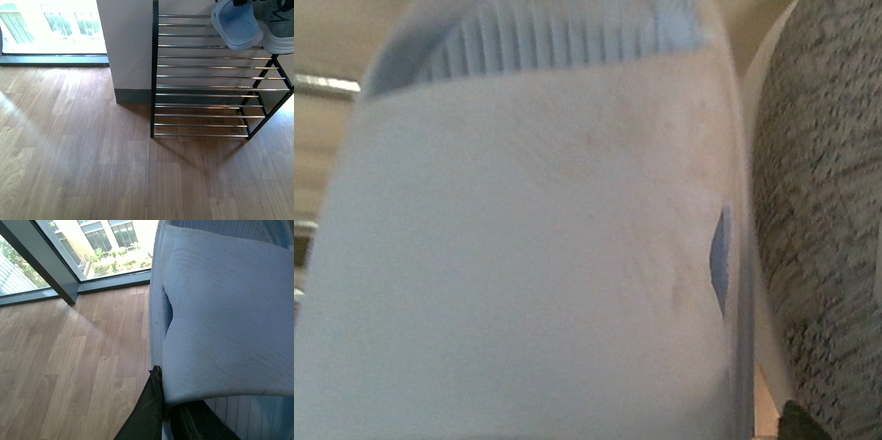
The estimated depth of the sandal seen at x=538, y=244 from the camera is 0.091 m.
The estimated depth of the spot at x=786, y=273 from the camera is 0.151 m.
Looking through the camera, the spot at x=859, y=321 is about 0.127 m away.
